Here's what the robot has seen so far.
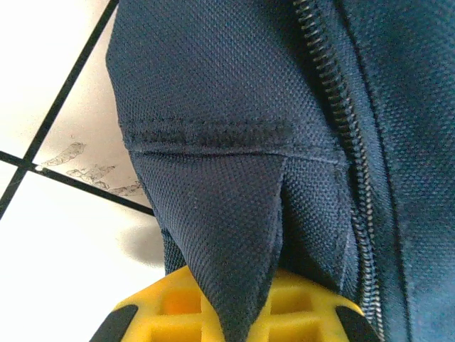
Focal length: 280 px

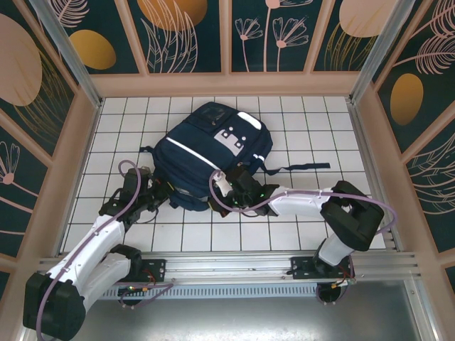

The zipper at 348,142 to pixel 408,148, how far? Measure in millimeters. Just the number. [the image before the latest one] 16
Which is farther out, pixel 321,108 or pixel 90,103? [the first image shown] pixel 90,103
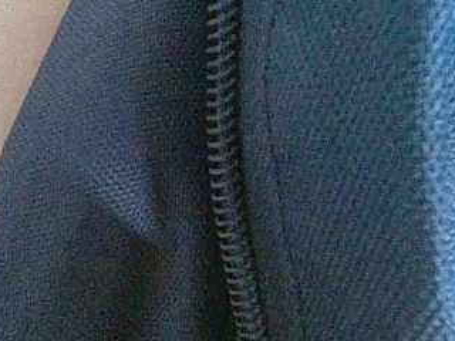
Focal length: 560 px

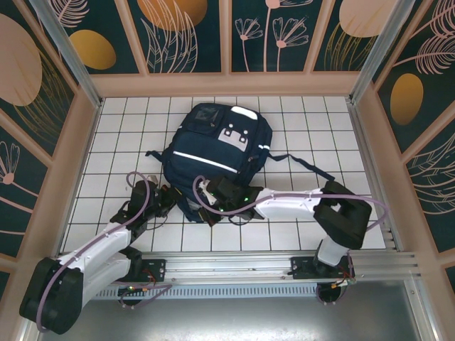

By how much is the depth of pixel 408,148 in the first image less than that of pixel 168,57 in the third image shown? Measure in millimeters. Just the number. 27
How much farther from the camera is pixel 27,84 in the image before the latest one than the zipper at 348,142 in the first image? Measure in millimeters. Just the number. 69
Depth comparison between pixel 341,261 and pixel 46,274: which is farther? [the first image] pixel 46,274
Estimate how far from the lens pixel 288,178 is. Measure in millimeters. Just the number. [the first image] 62
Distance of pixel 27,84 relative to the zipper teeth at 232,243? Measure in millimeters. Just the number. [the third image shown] 72
